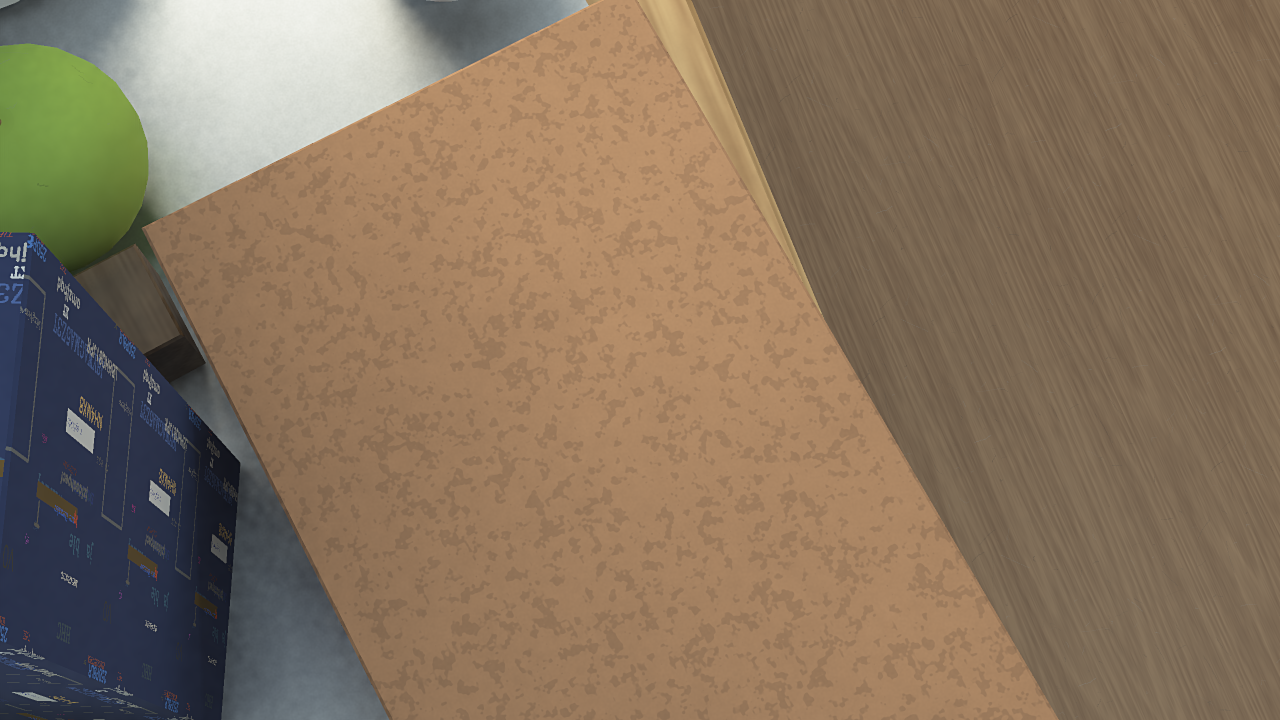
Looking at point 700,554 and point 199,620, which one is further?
point 199,620

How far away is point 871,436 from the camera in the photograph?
19.53 inches

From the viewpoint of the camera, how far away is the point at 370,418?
1.630ft

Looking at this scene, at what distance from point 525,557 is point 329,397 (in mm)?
62

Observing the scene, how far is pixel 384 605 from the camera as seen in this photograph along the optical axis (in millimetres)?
485

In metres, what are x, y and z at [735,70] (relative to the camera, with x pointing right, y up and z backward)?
(0.072, 0.217, -1.543)

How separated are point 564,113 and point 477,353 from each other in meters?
0.066

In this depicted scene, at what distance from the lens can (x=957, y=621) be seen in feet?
1.590

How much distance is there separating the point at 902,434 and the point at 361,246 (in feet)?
3.285

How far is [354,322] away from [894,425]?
1005 mm

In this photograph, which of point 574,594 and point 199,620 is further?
point 199,620

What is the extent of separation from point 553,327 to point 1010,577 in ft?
3.273

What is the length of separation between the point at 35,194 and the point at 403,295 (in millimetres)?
107

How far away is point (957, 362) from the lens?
58.50 inches

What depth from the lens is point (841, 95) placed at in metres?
1.538

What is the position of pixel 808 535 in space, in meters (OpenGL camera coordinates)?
(0.040, -0.042, -0.490)

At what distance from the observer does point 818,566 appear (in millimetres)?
488

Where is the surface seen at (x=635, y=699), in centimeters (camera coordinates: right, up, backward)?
(-0.1, -7.9, -48.0)

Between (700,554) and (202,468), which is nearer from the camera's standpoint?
(700,554)

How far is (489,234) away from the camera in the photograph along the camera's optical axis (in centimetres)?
50.9

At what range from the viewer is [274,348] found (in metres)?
0.501
